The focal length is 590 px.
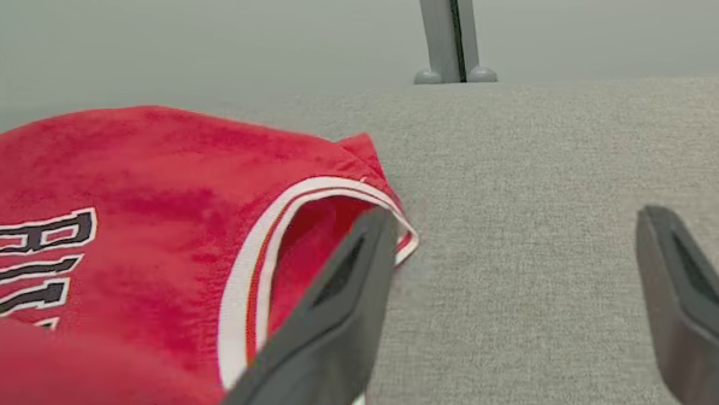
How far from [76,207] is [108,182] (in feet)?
0.06

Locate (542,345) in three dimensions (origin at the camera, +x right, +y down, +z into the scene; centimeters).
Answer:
(6.5, 5.2, 20.7)

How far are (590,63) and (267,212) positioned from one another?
1.911 feet

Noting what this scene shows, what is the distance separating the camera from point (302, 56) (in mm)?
812

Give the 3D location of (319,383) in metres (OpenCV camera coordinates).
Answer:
(-0.005, 0.023, 0.080)

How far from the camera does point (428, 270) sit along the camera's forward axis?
0.25 m

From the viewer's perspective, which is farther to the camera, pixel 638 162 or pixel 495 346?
pixel 638 162

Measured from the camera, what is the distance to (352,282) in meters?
0.09

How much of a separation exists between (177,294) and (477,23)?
58.0cm

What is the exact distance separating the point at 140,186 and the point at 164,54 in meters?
0.63

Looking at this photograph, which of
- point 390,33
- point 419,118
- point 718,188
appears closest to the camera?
point 718,188

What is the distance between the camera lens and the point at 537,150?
31.7cm

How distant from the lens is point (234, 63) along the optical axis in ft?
2.77

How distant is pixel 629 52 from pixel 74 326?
2.144 ft

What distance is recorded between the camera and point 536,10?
2.264 feet

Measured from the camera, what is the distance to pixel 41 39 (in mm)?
913

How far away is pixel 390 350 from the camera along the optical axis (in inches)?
8.81

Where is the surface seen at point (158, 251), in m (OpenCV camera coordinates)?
(-0.077, 0.019, 0.264)

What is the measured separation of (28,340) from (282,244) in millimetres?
88

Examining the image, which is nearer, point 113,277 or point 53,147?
point 113,277

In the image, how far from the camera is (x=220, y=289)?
245mm

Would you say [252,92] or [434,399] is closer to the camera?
[434,399]

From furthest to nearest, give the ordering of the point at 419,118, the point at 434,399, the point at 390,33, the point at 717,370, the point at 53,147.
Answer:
the point at 390,33 → the point at 419,118 → the point at 53,147 → the point at 434,399 → the point at 717,370
